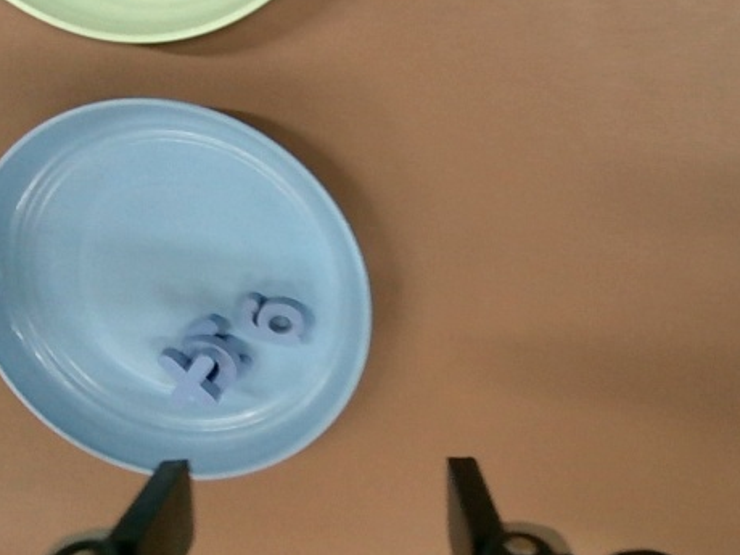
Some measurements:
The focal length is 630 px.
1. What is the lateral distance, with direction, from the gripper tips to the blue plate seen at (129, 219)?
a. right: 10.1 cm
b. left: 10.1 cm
b. left: 10.1 cm
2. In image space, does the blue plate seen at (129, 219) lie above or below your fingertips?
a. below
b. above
b. above
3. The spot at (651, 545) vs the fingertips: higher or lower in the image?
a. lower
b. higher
a. lower
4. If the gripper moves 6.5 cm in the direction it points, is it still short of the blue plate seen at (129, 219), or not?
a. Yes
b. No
a. Yes
